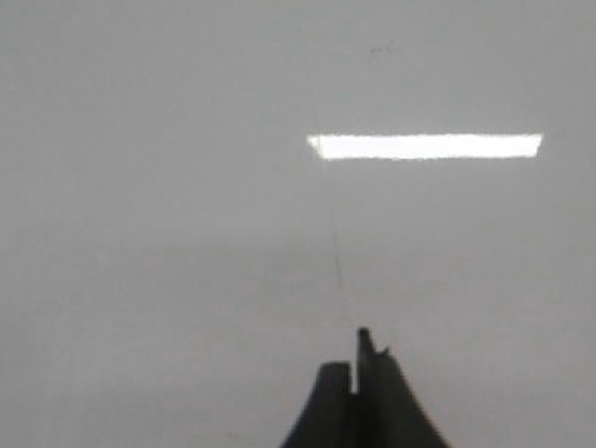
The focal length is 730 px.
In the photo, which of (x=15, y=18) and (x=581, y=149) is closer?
(x=581, y=149)

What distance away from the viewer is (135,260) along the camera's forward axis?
0.326 meters

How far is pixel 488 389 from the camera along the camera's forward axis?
31.2 cm

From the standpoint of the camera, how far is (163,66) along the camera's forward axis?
32.1cm

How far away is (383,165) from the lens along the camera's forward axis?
31.3 centimetres

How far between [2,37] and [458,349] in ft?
0.786

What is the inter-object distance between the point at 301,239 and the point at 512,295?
0.309ft

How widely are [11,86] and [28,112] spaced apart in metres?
0.013

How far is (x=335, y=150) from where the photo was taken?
1.034ft

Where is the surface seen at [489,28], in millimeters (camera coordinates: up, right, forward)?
(83, 82, 307)

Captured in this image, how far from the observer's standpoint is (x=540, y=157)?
1.006 ft

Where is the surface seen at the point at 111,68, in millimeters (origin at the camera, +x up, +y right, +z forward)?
(67, -80, 324)

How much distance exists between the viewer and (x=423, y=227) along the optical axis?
1.025 ft

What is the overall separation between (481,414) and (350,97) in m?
0.148

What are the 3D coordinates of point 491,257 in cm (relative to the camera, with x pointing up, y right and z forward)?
(-1.4, 8.3, 31.0)

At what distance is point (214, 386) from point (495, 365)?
12.3 cm

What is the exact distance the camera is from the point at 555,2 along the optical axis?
0.998 feet

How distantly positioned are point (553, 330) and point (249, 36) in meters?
0.182

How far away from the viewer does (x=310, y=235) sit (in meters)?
0.318
